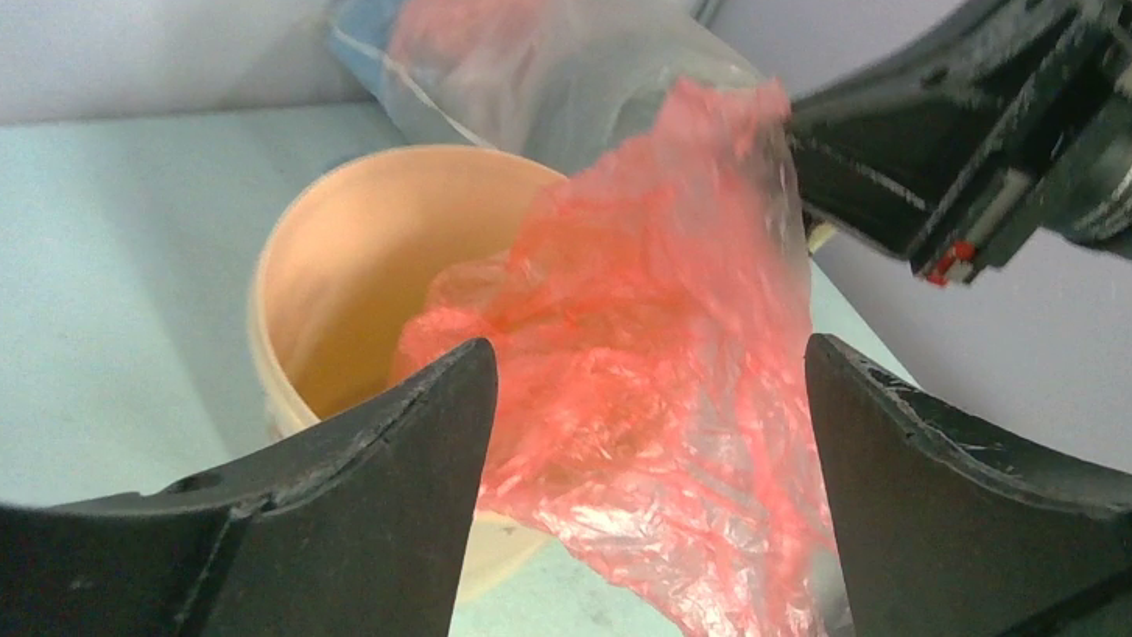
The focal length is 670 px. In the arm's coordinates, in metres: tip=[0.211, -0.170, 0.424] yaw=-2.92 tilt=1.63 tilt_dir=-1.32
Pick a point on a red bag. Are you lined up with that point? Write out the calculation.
Red bag: at (660, 295)
Where the gripper would land if lowered straight down: below the image
Error right in the image ≈ 0.039 m
Error up in the image ≈ 0.086 m
Image right, in the arm's axes = (cos(yaw), sin(yaw)) = (cos(-2.92), sin(-2.92)) = (-0.976, -0.220)
Image up, in the arm's axes = (-sin(yaw), cos(yaw)) = (0.220, -0.976)
Move = error right × image right + error up × image up = 0.039 × (-0.976, -0.220) + 0.086 × (0.220, -0.976) = (-0.019, -0.093) m
New position = tip + move = (0.211, -0.170) + (-0.019, -0.093) = (0.192, -0.263) m
Distance to move = √((-0.019)² + (-0.093)²) = 0.095 m
Lined up (within 0.02 m)? 0.095 ≥ 0.02, so no
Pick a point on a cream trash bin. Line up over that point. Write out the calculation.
Cream trash bin: at (341, 263)
Where the gripper would land if lowered straight down: below the image
Error right in the image ≈ -0.102 m
Error up in the image ≈ 0.203 m
Image right, in the arm's axes = (cos(yaw), sin(yaw)) = (cos(-2.92), sin(-2.92)) = (-0.976, -0.220)
Image up, in the arm's axes = (-sin(yaw), cos(yaw)) = (0.220, -0.976)
Move = error right × image right + error up × image up = -0.102 × (-0.976, -0.220) + 0.203 × (0.220, -0.976) = (0.144, -0.176) m
New position = tip + move = (0.211, -0.170) + (0.144, -0.176) = (0.355, -0.346) m
Distance to move = √(0.144² + (-0.176)²) = 0.227 m
Lined up before the move (within 0.02 m)? 0.227 ≥ 0.02, so no
